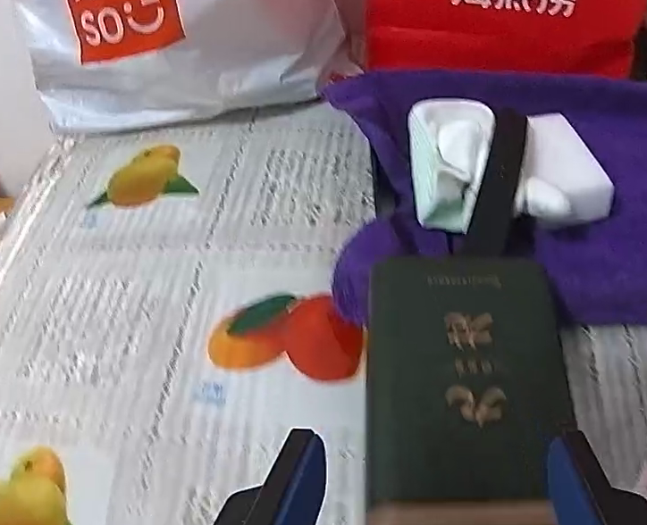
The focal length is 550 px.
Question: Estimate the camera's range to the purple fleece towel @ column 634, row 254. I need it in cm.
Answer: Maybe 29.6 centimetres.

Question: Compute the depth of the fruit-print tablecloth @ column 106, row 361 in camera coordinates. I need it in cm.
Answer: The depth is 28.4 centimetres.

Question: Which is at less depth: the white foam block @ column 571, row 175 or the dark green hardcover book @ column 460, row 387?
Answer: It's the dark green hardcover book.

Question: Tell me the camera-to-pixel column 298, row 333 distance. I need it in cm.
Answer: 28.5 centimetres from the camera.

